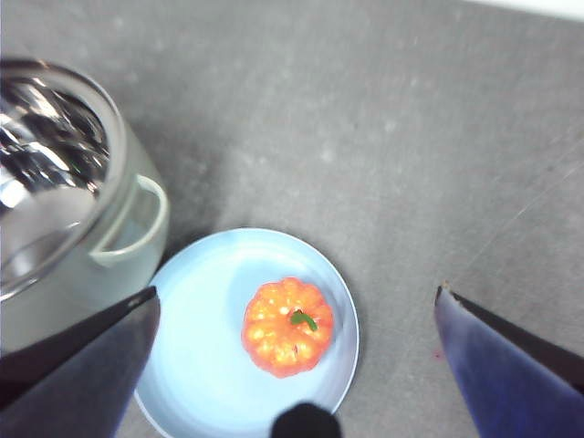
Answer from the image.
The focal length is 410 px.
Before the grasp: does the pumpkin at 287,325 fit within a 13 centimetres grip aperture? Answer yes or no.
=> Yes.
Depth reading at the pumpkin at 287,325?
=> 33.4 centimetres.
